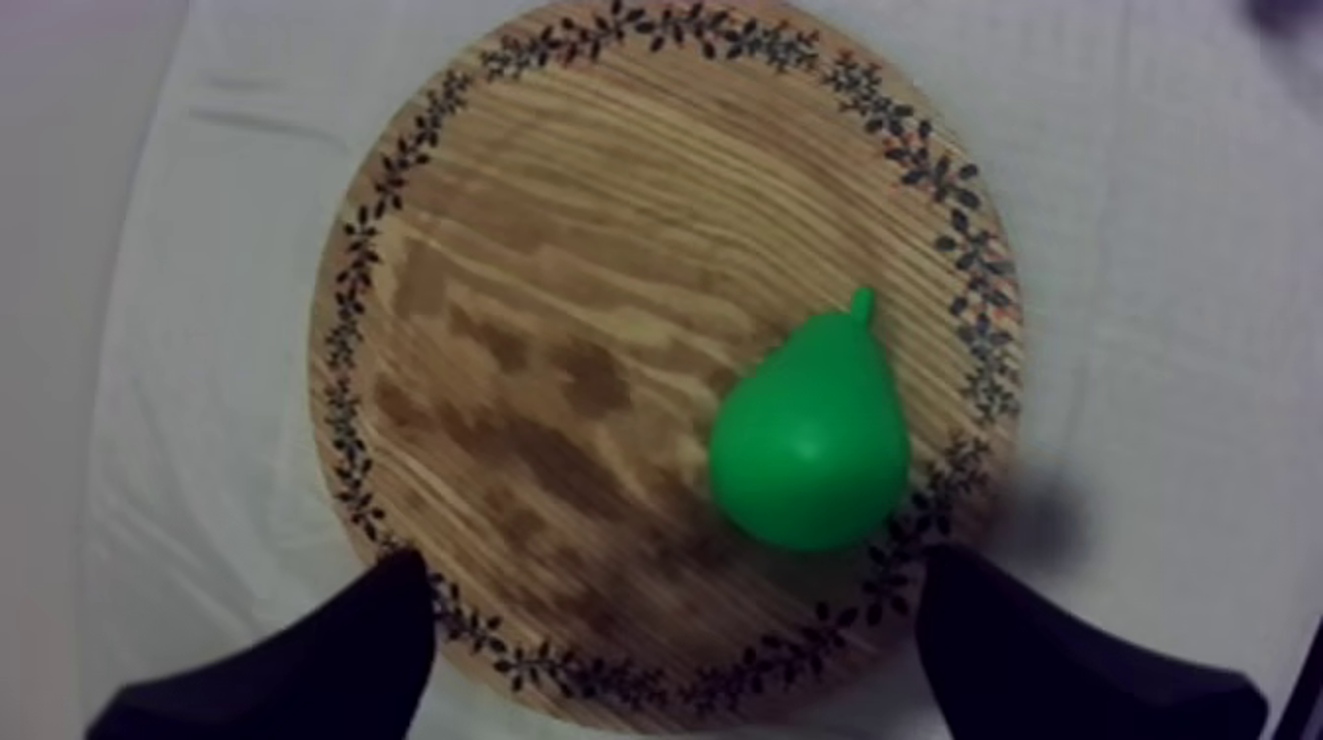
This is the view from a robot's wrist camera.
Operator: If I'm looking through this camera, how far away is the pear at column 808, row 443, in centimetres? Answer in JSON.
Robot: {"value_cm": 23.1}
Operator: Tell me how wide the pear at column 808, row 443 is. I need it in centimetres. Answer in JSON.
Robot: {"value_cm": 6.7}
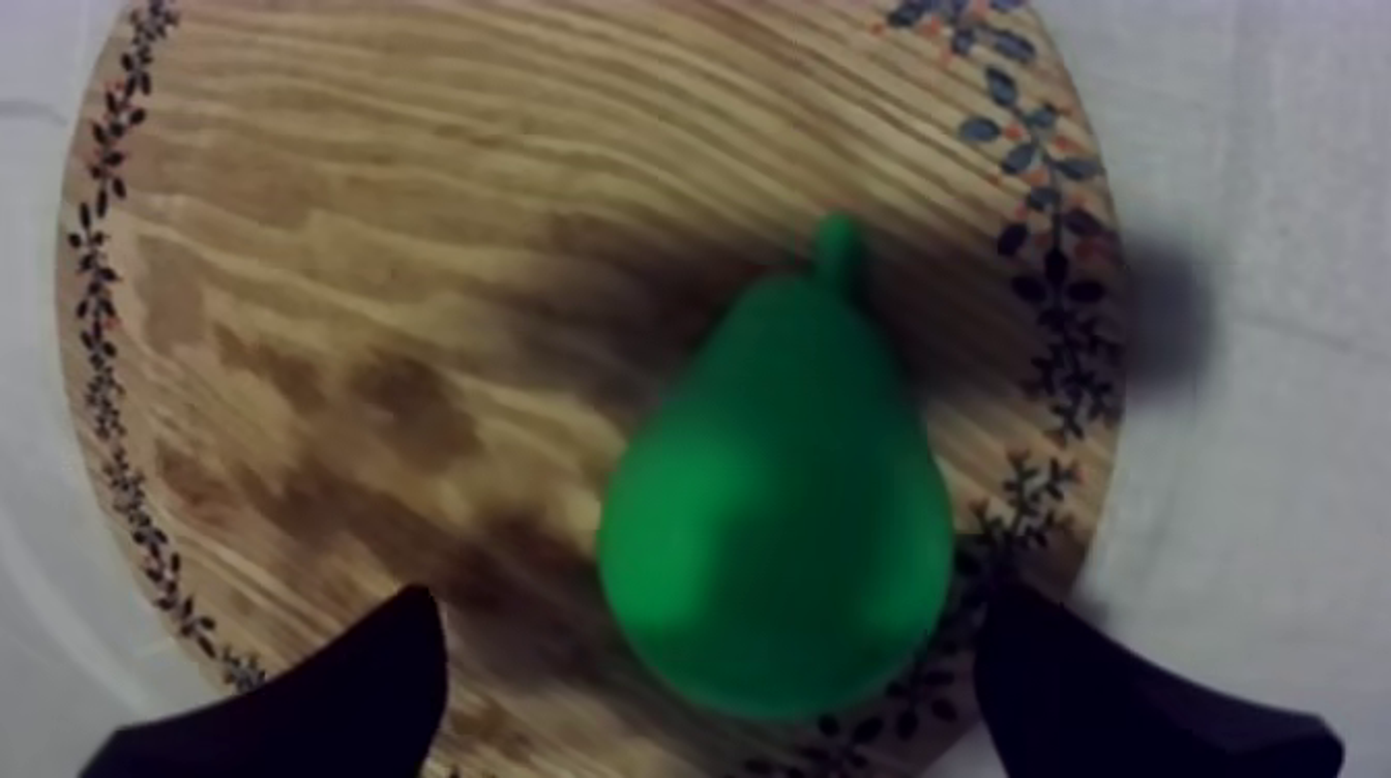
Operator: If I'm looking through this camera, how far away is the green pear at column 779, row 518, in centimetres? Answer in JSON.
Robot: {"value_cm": 13.0}
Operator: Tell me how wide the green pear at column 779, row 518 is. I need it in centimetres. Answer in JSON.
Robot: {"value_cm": 6.4}
